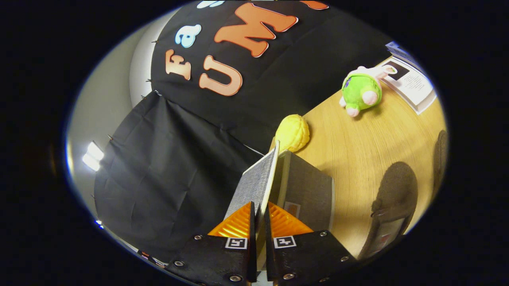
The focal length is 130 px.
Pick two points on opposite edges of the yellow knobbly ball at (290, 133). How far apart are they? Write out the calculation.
True size: about 13.3 cm
Opposite edges: (275, 133), (309, 133)
Apparent size = 309 - 275 = 34 px
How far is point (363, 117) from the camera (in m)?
0.281
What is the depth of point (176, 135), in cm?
88.2
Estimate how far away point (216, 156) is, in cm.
93.6
